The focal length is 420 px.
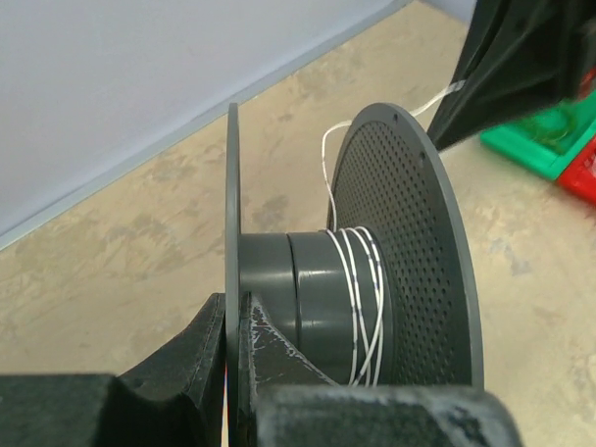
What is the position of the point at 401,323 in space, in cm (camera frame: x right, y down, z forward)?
(3.9, 3.8, 16.2)

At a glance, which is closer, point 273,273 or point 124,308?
point 273,273

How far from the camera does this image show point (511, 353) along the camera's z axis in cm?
49.4

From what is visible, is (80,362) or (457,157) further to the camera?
(457,157)

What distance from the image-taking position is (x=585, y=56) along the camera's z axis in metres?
0.251

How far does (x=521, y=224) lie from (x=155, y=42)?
1.778 ft

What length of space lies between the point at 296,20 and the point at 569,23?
0.536 meters

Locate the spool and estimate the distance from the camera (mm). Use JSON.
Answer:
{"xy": [407, 235], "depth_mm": 160}

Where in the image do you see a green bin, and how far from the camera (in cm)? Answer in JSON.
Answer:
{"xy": [562, 146], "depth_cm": 59.5}

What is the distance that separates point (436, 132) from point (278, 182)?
0.341 meters

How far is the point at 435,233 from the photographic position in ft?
0.457

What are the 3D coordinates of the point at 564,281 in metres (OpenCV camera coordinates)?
(0.325, 0.072, 0.544)

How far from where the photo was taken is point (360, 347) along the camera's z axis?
16.8cm

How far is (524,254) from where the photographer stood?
561mm

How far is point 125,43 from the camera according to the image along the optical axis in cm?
51.3

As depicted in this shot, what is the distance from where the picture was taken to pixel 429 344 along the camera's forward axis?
140mm

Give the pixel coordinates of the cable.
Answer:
(361, 295)

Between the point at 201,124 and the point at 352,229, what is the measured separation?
0.524m

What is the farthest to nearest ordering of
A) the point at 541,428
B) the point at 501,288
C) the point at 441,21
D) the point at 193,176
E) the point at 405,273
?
1. the point at 441,21
2. the point at 193,176
3. the point at 501,288
4. the point at 541,428
5. the point at 405,273

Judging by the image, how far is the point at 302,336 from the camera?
0.166 m
